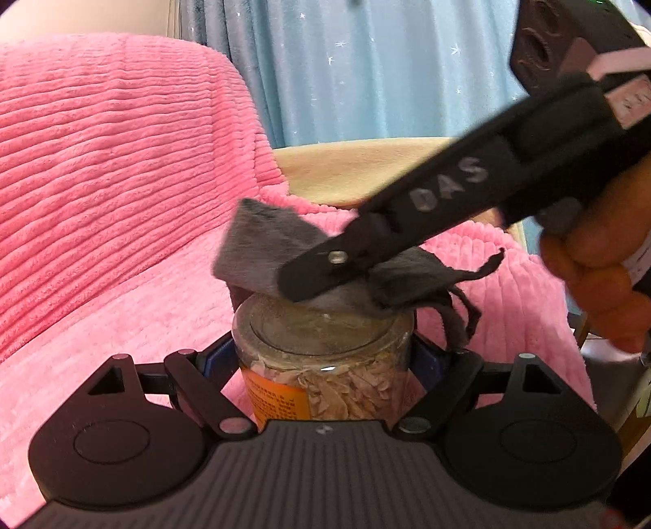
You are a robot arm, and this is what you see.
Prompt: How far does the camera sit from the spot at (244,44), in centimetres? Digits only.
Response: 59.1

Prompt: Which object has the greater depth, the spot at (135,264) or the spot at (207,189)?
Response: spot at (207,189)

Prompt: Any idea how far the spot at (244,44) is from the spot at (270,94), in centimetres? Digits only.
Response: 16.0

